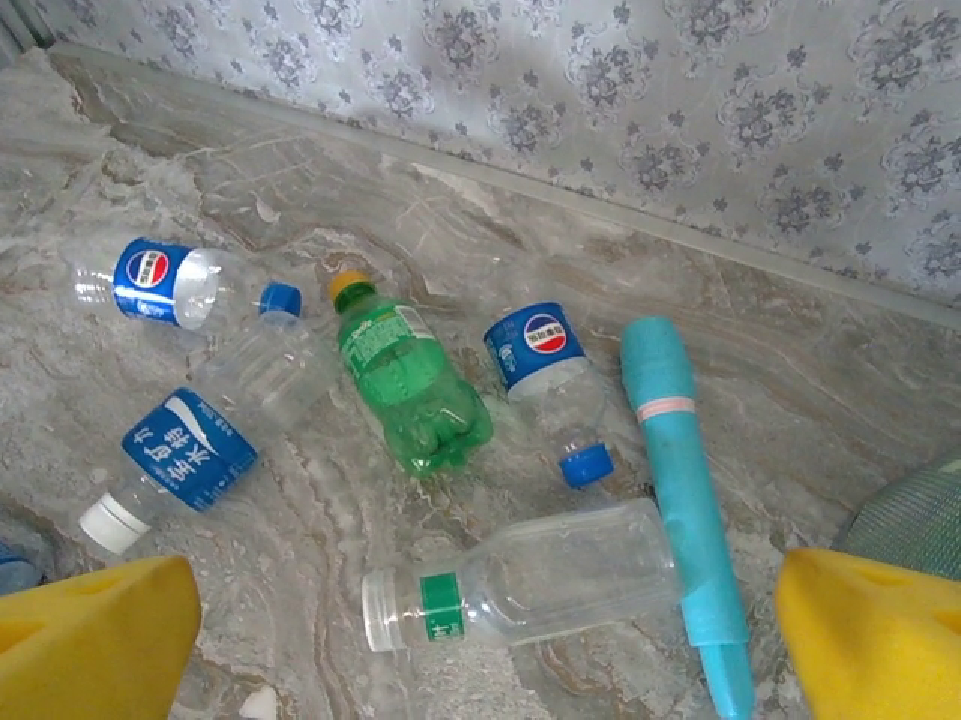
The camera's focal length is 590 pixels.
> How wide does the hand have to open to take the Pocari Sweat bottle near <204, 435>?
I'd say 6.1 cm.
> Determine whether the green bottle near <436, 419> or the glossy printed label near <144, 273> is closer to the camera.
The green bottle is nearer.
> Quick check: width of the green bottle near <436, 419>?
My estimate is 5.6 cm.
